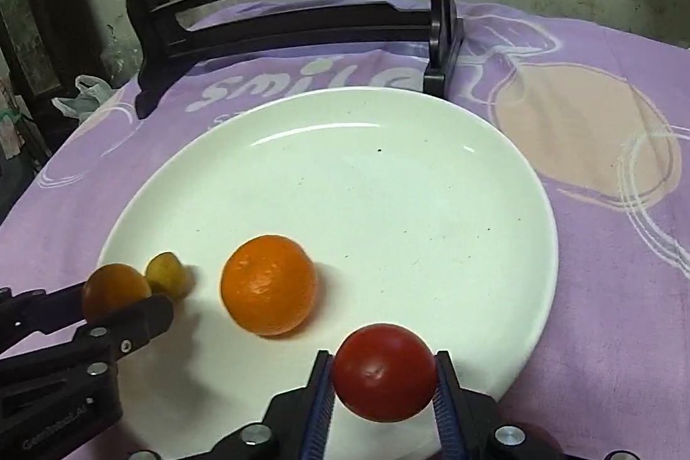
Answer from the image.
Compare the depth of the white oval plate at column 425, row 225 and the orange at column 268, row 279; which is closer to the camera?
Measured from the camera, the closer of the white oval plate at column 425, row 225 and the orange at column 268, row 279 is the orange.
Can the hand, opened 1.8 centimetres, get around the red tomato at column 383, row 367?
no
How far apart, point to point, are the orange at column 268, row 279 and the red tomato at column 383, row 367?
The segment joining the orange at column 268, row 279 and the red tomato at column 383, row 367 has a length of 7.8 centimetres.
